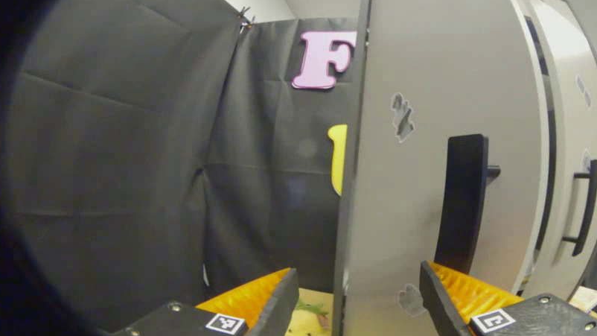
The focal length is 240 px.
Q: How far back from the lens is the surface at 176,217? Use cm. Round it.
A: Maybe 84 centimetres.
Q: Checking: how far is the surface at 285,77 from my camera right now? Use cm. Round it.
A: About 101 centimetres.
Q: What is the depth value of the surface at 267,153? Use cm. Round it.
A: The surface at 267,153 sits about 98 centimetres away.
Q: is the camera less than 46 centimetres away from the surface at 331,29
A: No.
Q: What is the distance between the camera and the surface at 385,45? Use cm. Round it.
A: It's roughly 31 centimetres from the lens.
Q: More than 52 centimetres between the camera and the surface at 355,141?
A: No.
